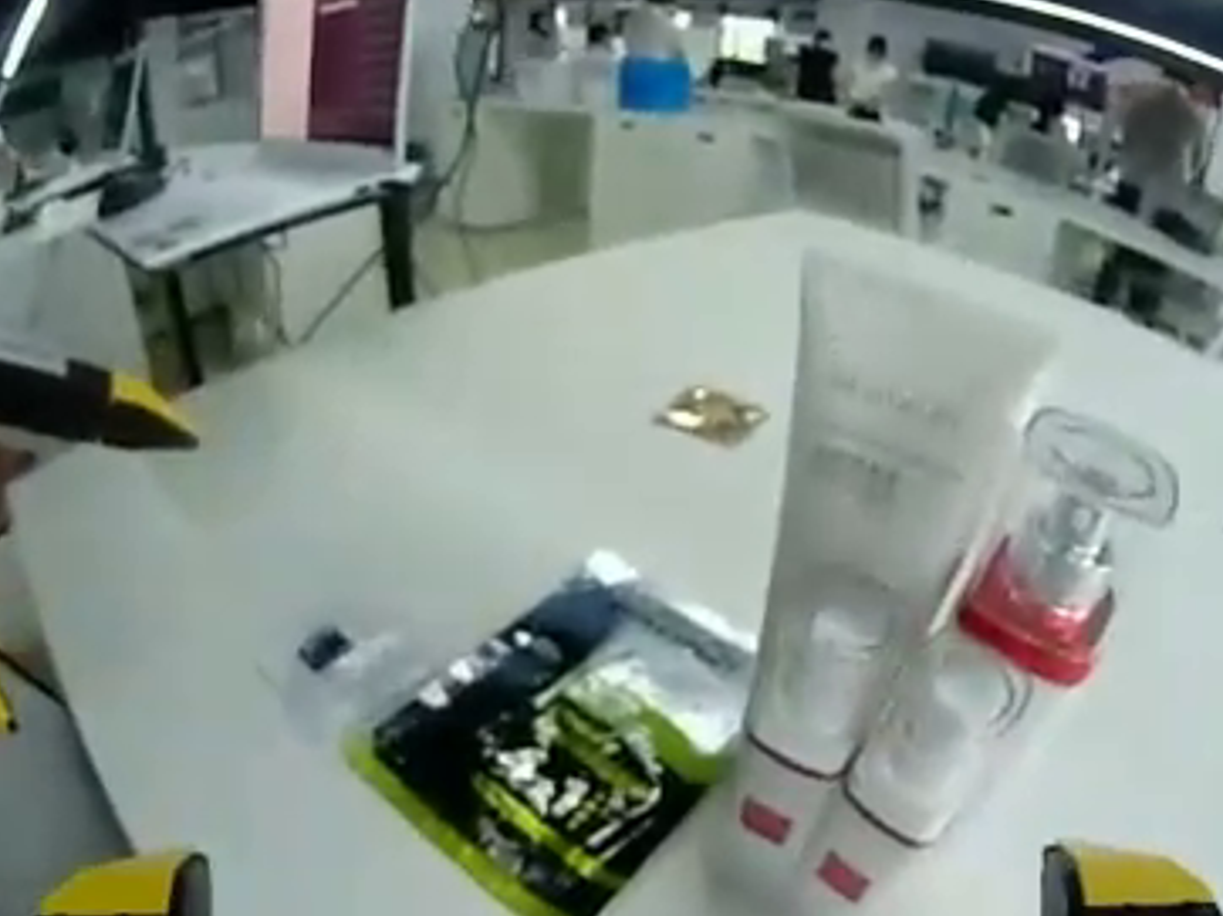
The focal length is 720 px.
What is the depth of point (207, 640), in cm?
30.0
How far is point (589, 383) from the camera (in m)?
0.519
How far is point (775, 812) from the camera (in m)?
0.184
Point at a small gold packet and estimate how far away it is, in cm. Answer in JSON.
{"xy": [707, 410], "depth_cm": 48.8}
